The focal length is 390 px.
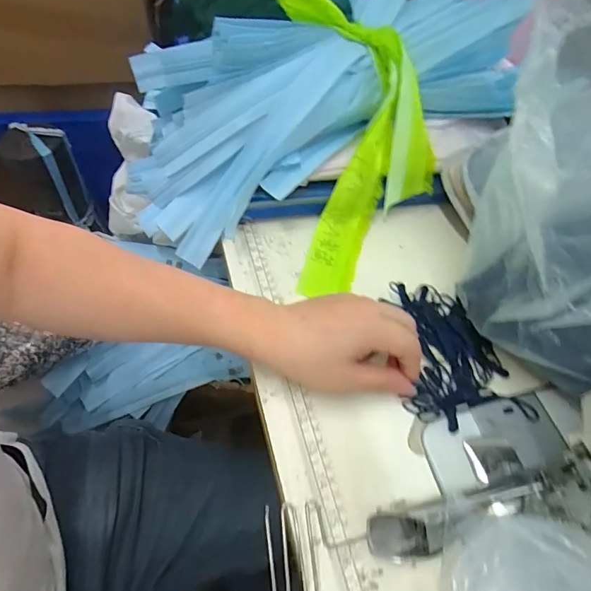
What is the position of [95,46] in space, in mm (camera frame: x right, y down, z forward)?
(-406, -505, 755)

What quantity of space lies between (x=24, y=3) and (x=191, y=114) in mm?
631

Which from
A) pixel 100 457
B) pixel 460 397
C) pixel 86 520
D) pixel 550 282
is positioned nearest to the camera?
pixel 550 282

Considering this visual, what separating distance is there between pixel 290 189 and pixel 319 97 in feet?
0.313

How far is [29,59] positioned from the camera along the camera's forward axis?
734mm

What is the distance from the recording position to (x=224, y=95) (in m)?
0.371

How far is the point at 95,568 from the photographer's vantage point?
37.9 centimetres

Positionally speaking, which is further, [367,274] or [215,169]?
[367,274]

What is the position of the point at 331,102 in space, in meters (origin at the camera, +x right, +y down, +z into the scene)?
(0.037, -0.202, 0.411)

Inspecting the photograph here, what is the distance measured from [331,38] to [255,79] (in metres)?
0.098

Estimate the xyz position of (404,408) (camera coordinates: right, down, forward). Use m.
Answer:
(0.093, 0.098, 0.353)

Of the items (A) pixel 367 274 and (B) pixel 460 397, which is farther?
(A) pixel 367 274

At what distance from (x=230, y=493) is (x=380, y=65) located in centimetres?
51.8

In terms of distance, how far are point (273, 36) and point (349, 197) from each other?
17.6 centimetres

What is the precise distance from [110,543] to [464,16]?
67.6 cm

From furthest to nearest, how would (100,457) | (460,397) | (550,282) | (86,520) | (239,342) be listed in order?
(100,457), (86,520), (460,397), (239,342), (550,282)

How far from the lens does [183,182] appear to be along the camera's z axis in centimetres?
39.9

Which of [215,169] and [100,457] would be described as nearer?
[215,169]

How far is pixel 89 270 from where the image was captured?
0.949 ft

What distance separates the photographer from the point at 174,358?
24.19 inches

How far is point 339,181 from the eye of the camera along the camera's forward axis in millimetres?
436

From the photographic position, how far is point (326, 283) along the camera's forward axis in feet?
1.362

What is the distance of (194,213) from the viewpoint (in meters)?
0.410
